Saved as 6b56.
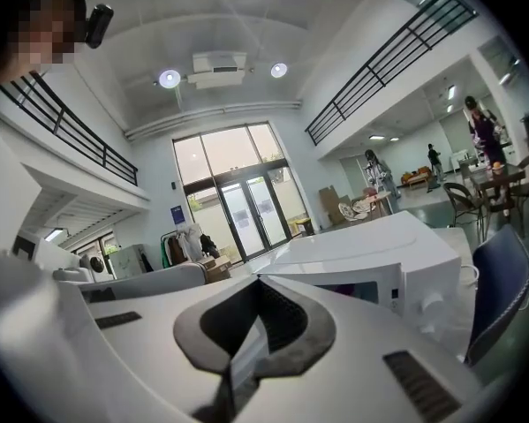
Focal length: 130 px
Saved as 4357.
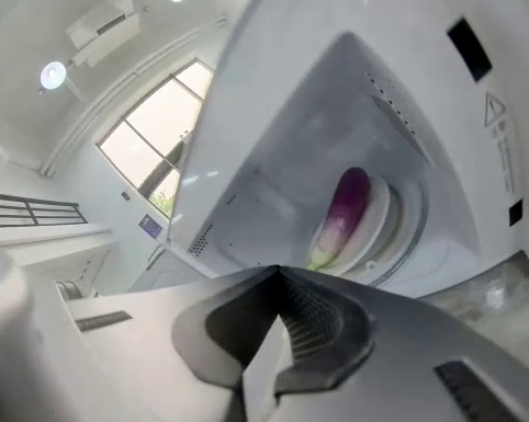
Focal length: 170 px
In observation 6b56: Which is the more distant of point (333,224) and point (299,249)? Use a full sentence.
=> Between point (333,224) and point (299,249), the one lying at greater depth is point (333,224).
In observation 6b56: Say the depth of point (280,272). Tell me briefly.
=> The picture puts point (280,272) at a depth of 0.3 m.
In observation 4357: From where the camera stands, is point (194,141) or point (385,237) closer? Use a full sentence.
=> Looking at point (194,141) and point (385,237), the camera sits closer to point (194,141).
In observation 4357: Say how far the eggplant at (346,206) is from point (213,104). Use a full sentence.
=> The vector from the eggplant at (346,206) to point (213,104) has a length of 0.2 m.
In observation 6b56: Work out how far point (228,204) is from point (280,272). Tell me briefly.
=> The Euclidean distance from point (228,204) to point (280,272) measures 3.6 m.
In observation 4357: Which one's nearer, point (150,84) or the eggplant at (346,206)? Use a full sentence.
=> Of the two, point (150,84) and the eggplant at (346,206), the one nearest the camera is the eggplant at (346,206).
